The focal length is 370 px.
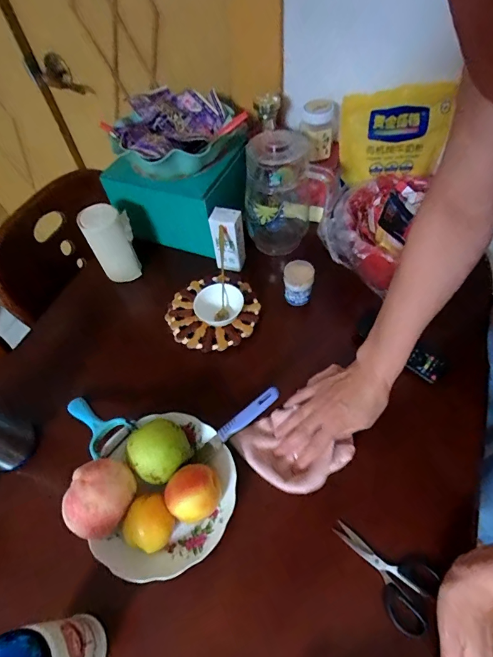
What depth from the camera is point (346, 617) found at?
430 mm

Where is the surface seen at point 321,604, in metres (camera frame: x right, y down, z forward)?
(0.090, 0.329, 0.439)

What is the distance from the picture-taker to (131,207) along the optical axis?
0.748m

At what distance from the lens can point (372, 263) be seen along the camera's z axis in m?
0.626

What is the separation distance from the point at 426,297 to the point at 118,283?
58.3cm

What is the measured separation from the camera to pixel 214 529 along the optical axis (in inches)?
17.87

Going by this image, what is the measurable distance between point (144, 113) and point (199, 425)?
598 mm

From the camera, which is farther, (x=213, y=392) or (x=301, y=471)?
(x=213, y=392)

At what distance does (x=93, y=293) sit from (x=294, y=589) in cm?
61.5

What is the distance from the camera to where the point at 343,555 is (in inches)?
18.17

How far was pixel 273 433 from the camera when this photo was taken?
541 millimetres

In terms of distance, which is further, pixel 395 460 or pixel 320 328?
pixel 320 328

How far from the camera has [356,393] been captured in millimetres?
492

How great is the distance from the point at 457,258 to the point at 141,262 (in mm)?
585

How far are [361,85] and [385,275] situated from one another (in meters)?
0.373

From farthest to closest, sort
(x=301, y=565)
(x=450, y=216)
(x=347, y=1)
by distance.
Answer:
(x=347, y=1) > (x=301, y=565) > (x=450, y=216)

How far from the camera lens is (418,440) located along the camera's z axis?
20.23 inches

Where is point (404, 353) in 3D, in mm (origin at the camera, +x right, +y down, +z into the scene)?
(198, 31, 463)

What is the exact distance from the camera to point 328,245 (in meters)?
0.697

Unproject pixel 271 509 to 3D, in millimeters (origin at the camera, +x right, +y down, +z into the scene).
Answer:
(33, 239, 487)

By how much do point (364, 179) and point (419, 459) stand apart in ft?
1.658

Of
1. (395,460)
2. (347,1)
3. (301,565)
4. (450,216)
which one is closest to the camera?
(450,216)
